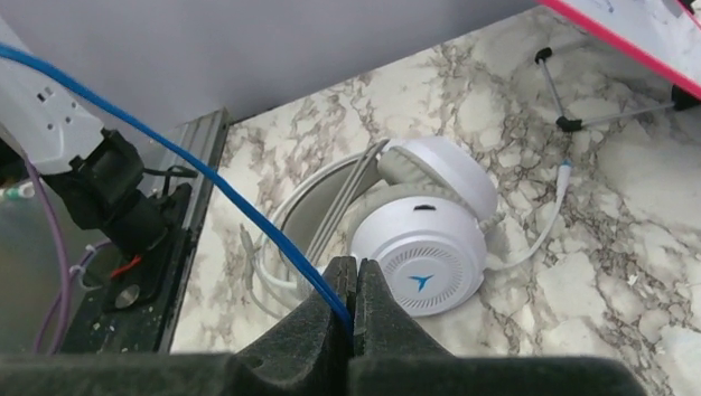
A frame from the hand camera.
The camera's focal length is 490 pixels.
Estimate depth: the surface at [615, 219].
roughly 0.371 m
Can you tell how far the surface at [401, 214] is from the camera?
roughly 0.326 m
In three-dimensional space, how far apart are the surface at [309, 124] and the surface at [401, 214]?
roughly 0.376 m
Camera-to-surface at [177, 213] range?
roughly 0.629 m
